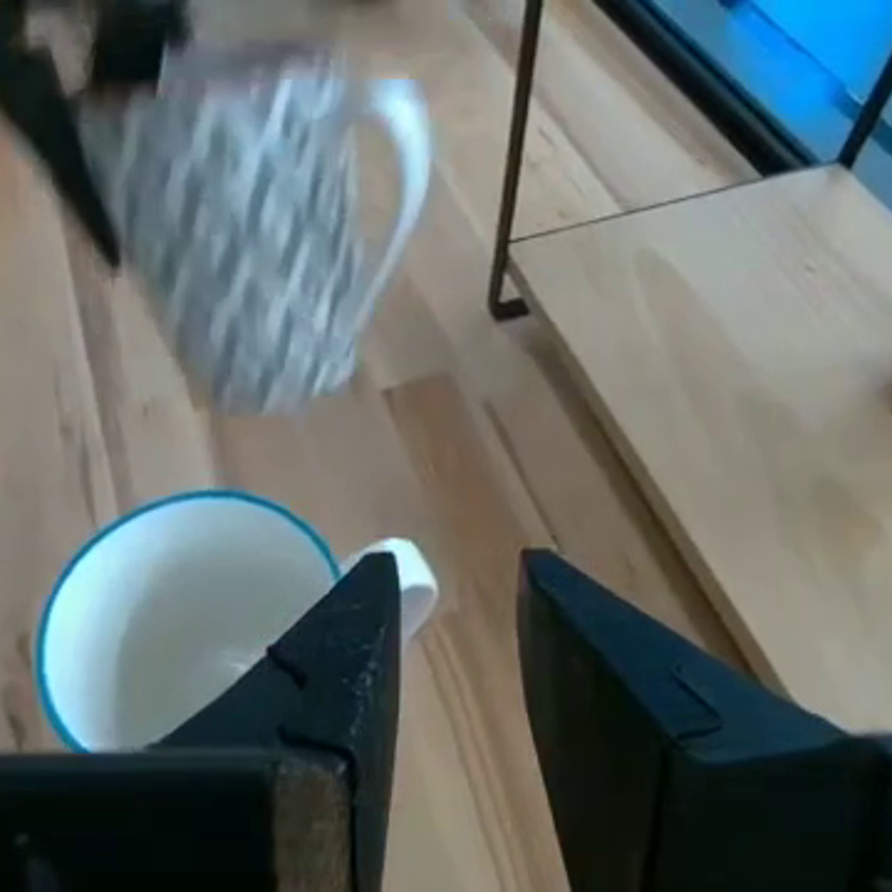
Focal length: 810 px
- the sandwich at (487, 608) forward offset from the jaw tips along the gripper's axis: Not in the image.
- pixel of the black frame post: (514, 172)
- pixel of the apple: No apple in view.
